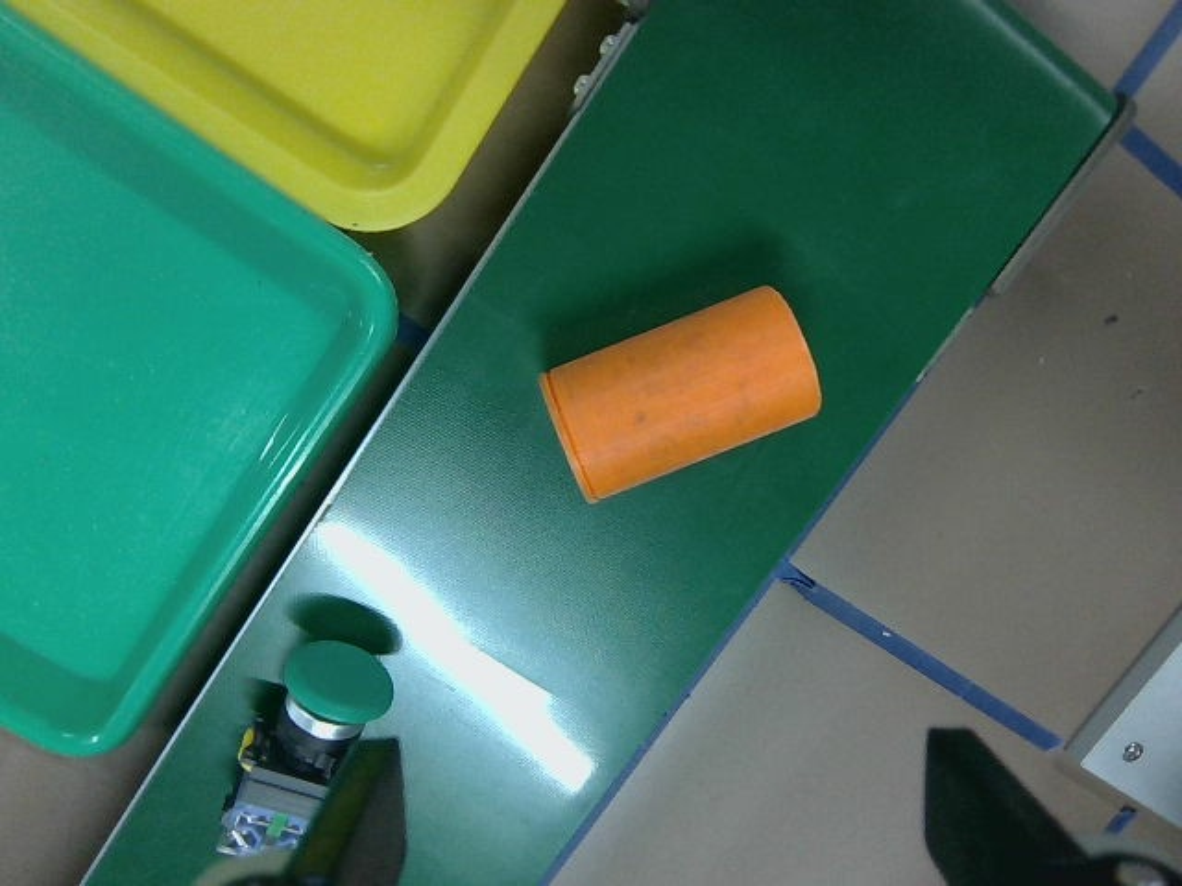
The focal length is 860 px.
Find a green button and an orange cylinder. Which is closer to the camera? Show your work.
Green button: pixel (335, 678), depth ≈ 30.3 cm
Orange cylinder: pixel (715, 379), depth ≈ 26.3 cm
Comparison: 26.3 < 30.3
Answer: orange cylinder
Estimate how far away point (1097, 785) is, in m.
0.44
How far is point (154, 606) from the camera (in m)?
0.37
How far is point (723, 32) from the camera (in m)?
0.27
